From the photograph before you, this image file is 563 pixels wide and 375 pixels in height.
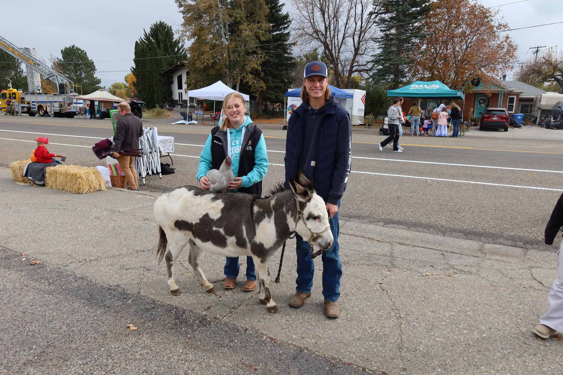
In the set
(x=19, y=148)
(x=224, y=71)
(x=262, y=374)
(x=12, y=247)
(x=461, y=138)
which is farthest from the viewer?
(x=224, y=71)

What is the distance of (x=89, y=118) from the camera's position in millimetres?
35094

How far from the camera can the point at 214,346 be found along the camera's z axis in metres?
2.86

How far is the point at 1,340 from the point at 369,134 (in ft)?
69.2

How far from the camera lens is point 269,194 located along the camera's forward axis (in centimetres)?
346

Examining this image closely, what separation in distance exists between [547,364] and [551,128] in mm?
36146

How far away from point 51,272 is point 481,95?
4308 cm

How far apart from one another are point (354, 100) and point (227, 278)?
80.3ft

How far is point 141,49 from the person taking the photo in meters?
51.5

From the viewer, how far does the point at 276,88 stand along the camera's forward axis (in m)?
39.6

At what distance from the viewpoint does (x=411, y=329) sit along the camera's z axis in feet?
10.2

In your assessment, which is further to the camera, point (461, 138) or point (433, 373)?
point (461, 138)

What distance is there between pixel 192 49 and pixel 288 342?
36.7 metres

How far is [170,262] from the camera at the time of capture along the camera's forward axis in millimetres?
3586

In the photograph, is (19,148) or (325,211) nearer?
(325,211)

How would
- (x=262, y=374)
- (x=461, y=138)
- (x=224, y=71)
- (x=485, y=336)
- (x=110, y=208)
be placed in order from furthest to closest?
(x=224, y=71), (x=461, y=138), (x=110, y=208), (x=485, y=336), (x=262, y=374)

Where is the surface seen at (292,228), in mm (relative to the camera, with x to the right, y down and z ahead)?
(96, 348, 2979)

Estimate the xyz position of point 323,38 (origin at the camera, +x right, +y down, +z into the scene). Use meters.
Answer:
(4.30, -15.33, 35.97)

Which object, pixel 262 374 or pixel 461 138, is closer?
pixel 262 374

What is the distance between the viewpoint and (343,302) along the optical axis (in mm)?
3570

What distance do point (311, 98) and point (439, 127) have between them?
66.6 ft

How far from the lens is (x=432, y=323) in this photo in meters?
3.20

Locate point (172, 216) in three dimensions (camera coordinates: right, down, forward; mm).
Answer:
(-1028, 279, 3311)
